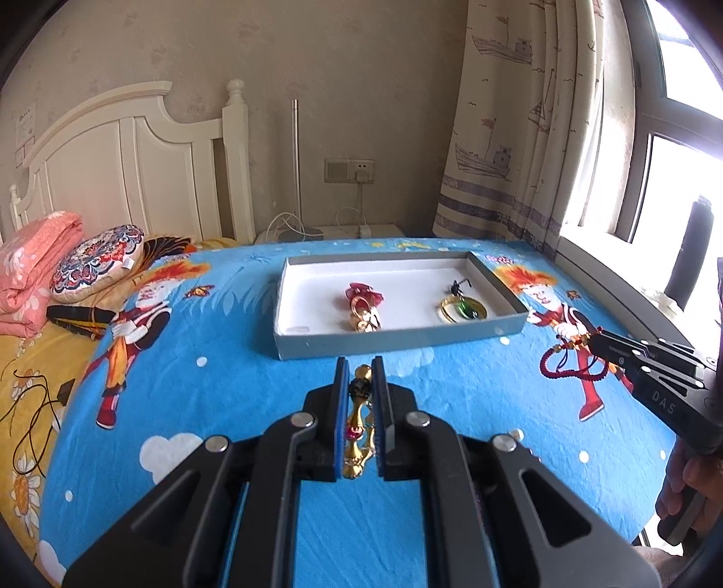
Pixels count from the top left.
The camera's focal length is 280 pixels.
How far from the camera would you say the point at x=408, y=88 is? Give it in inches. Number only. 30.3
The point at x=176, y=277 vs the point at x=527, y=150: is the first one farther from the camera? no
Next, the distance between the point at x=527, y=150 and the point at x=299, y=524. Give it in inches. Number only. 31.6
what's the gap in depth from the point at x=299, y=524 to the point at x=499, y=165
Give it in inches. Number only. 19.8
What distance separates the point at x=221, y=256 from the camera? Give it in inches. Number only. 17.6
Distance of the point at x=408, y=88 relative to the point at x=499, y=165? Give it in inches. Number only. 17.6
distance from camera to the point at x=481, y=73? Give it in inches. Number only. 21.2
